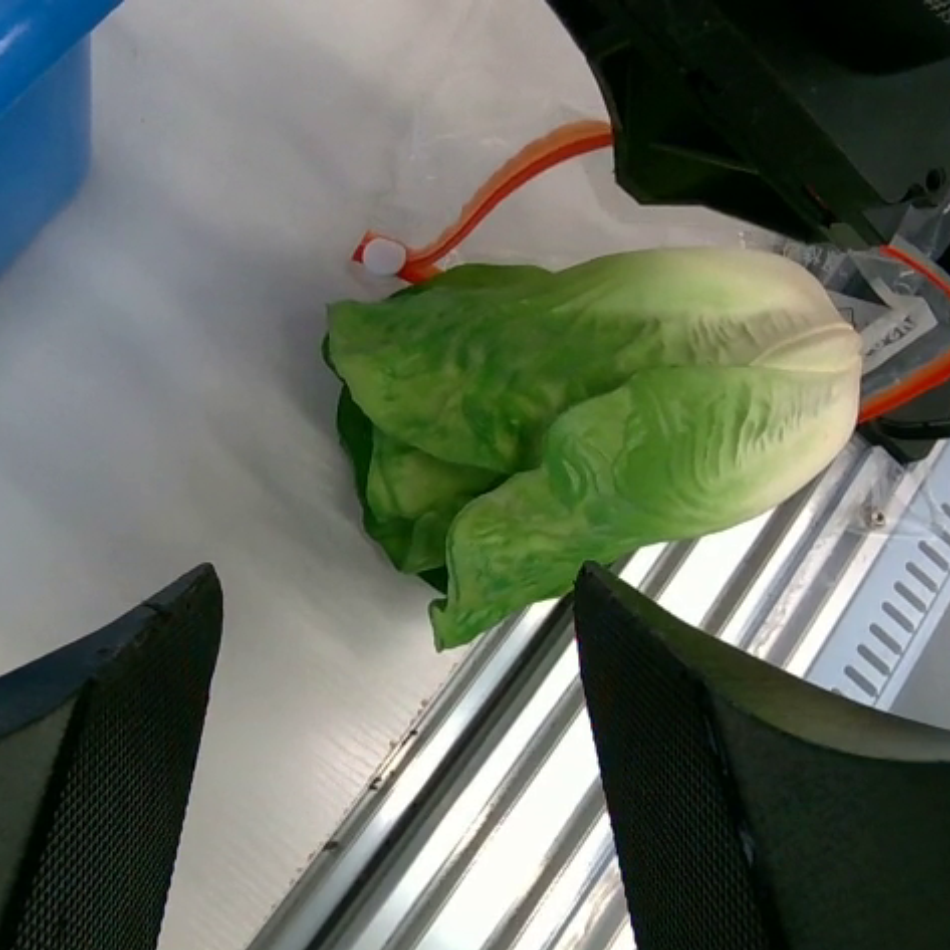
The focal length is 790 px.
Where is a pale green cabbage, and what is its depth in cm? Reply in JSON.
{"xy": [543, 422], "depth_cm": 19.7}
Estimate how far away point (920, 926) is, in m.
0.055
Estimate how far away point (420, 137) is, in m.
0.316
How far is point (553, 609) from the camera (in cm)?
30.2
